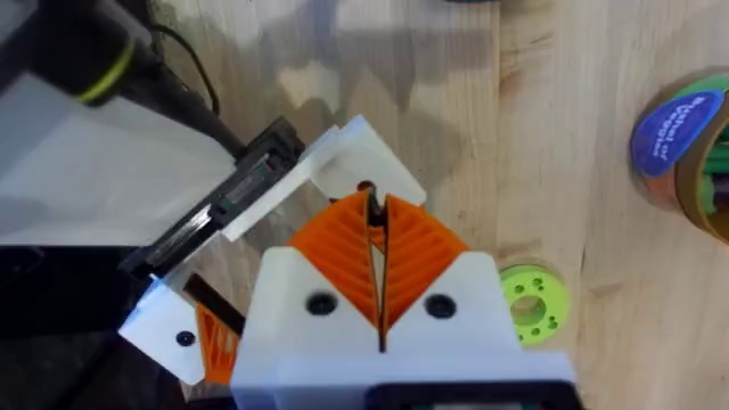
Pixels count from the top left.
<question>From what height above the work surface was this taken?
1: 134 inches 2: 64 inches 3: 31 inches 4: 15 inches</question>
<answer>4</answer>
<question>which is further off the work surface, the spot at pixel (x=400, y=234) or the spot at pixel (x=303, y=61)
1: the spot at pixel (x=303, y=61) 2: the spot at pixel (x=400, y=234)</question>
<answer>2</answer>
